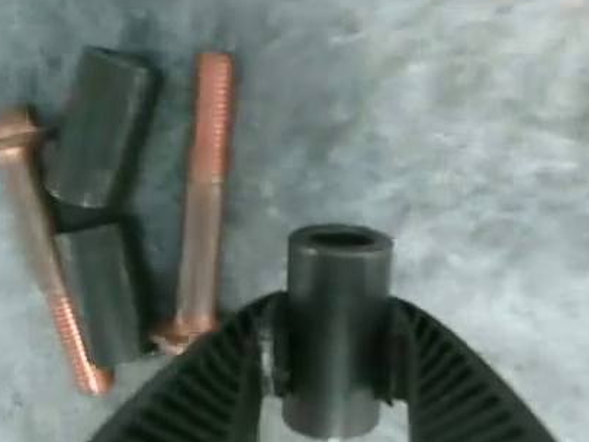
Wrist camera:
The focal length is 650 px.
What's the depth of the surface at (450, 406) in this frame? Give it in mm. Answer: 96 mm.
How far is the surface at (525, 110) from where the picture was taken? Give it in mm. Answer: 133 mm.
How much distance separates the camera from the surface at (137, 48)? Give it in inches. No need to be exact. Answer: 6 in.
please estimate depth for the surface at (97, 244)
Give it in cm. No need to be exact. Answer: 15 cm.
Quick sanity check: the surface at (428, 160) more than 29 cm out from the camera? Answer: No.
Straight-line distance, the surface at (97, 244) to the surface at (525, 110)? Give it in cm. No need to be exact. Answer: 10 cm.
